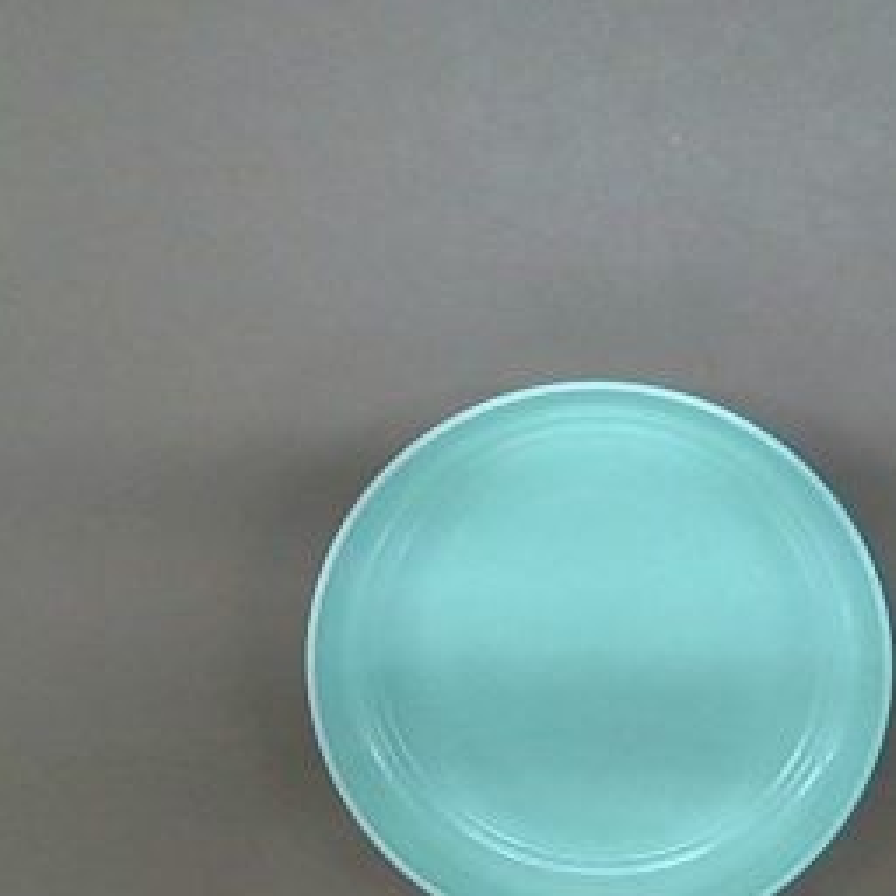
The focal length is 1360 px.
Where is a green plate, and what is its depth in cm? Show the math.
Position in the image: (603, 649)
Edges: (309, 663), (890, 663)
Size in the image = 890 − 309 = 581 px
Actual size ≈ 19.8 cm
Distance from the camera = focal length × actual size ÷ size in the image = 1360 × 19.8 ÷ 581 = 46.3 cm
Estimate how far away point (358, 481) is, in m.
0.483
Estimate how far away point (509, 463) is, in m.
0.472
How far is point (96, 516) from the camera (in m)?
0.490
